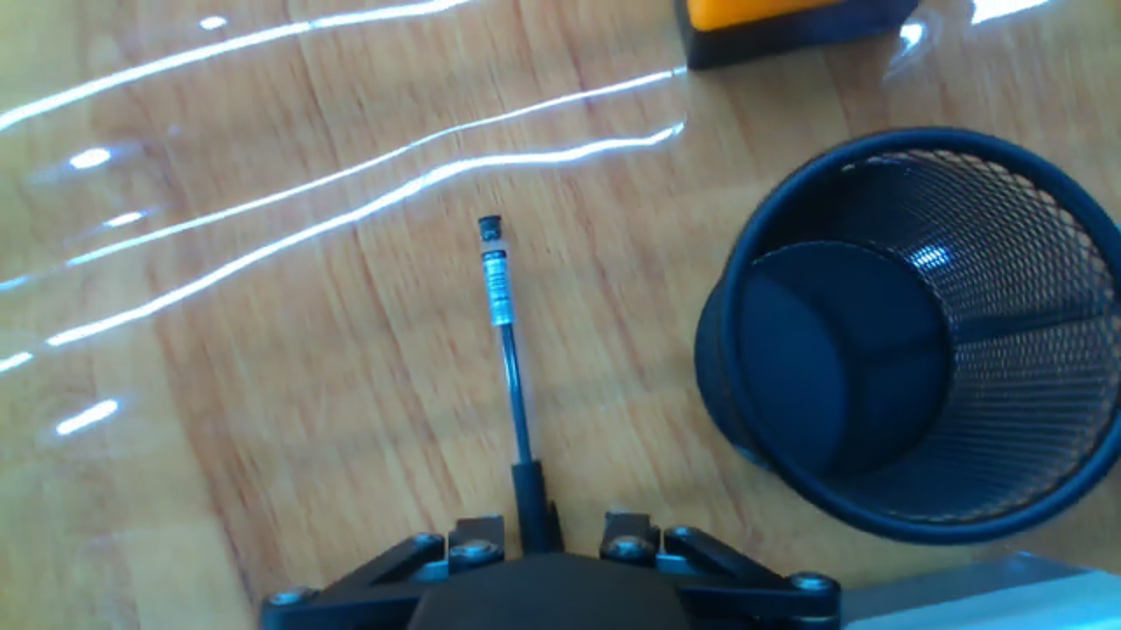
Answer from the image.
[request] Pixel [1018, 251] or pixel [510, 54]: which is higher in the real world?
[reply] Pixel [1018, 251].
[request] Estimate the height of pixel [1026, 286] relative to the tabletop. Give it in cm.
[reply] 6.9 cm.
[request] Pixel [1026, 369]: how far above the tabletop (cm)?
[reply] 5.9 cm.
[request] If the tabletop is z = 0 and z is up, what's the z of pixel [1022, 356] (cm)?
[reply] 5.7 cm.
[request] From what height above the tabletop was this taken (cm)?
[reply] 27.3 cm.
